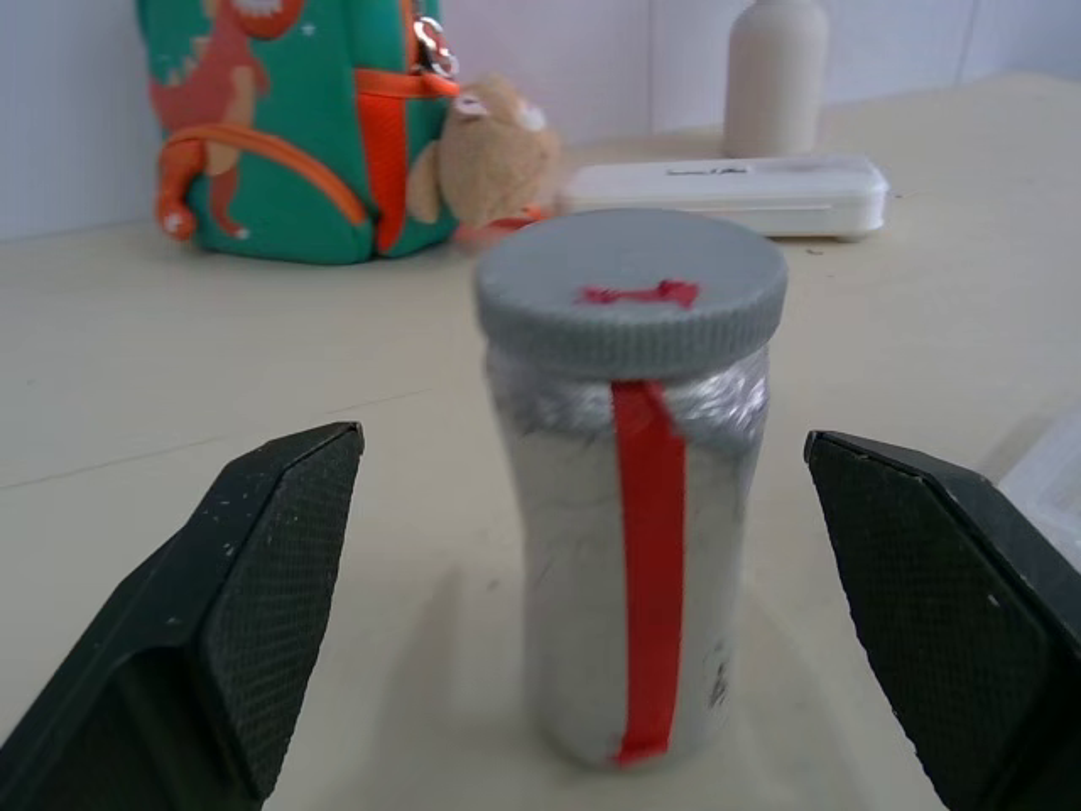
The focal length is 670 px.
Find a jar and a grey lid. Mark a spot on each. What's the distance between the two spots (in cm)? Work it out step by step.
Jar: at (629, 321), depth ≈ 8.1 cm
Grey lid: at (537, 316), depth ≈ 8.5 cm
Offset in the image plane ≈ 1.1 cm
Depth offset = 8.5 − 8.1 = 0.4 cm
Total distance = √(offset in the image plane² + depth offset²) = √(1.1² + 0.4²) = 1.2 cm
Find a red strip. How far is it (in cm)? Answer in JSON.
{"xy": [651, 446], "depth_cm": 8.7}
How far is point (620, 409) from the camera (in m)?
0.09
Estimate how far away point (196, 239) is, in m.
0.42
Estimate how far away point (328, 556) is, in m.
0.09
